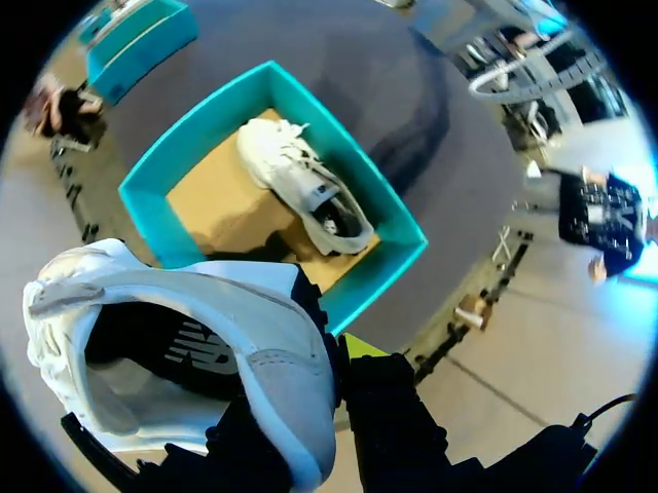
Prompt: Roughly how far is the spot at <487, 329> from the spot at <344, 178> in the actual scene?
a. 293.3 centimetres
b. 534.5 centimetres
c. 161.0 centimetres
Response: c.

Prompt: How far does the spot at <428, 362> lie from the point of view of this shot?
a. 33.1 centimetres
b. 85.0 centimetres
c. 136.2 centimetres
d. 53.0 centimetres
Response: c.

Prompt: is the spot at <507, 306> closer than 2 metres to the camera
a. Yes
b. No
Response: a.

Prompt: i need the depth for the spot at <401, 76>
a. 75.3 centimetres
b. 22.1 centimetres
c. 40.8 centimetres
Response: c.

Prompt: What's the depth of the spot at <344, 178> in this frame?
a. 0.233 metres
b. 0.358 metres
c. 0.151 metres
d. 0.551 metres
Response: b.

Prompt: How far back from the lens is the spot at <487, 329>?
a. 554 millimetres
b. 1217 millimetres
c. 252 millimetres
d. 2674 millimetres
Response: b.

